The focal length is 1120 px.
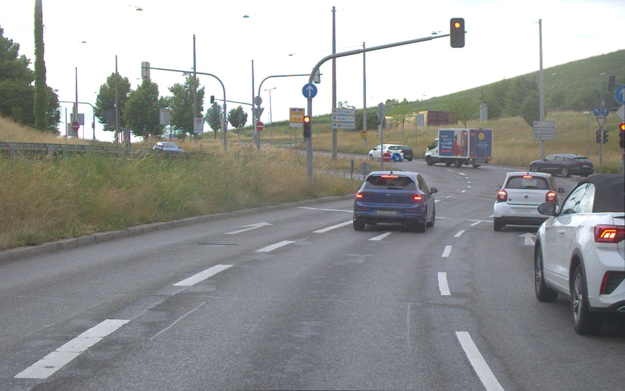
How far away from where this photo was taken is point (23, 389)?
755cm

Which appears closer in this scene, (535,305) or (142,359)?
(142,359)

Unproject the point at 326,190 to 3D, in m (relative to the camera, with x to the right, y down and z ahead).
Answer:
(0.59, -0.04, 41.36)

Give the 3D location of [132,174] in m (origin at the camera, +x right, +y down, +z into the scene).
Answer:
(-4.35, -0.42, 27.30)

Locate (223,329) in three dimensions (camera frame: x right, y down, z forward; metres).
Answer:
(-0.81, 1.29, 10.47)

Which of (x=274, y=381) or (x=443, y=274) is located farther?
(x=443, y=274)

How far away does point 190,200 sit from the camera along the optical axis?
27895mm

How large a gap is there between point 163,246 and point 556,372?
11722mm

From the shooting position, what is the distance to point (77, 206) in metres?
21.6

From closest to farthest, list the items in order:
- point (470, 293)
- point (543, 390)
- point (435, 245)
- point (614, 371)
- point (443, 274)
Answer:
point (543, 390)
point (614, 371)
point (470, 293)
point (443, 274)
point (435, 245)

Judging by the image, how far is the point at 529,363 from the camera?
8.90 metres

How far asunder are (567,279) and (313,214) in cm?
2113

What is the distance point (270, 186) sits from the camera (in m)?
35.8

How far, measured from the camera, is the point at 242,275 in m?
15.2

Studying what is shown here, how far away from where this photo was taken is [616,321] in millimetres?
9714

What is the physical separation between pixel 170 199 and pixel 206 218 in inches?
95.3

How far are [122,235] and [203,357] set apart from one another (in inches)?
528

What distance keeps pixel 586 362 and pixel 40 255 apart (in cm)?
1074

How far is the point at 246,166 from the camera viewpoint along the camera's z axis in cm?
3710

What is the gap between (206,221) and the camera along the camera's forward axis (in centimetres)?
2764

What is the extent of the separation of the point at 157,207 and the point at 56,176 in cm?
389

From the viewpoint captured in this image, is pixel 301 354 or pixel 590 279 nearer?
pixel 301 354

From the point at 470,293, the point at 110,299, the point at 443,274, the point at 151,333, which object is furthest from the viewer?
the point at 443,274
